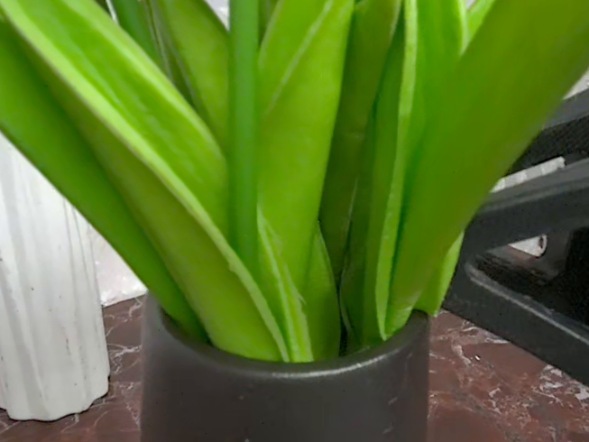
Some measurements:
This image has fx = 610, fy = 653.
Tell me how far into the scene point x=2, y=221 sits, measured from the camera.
Close to 38.3 centimeters.
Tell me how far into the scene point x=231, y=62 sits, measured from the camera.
Close to 10.7 centimeters.
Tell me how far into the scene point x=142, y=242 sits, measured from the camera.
Close to 12.1 centimeters.
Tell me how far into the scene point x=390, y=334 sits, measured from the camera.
Close to 13.2 centimeters.
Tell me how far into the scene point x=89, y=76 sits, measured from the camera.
Close to 10.4 centimeters.
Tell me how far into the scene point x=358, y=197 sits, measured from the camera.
Close to 12.6 centimeters.
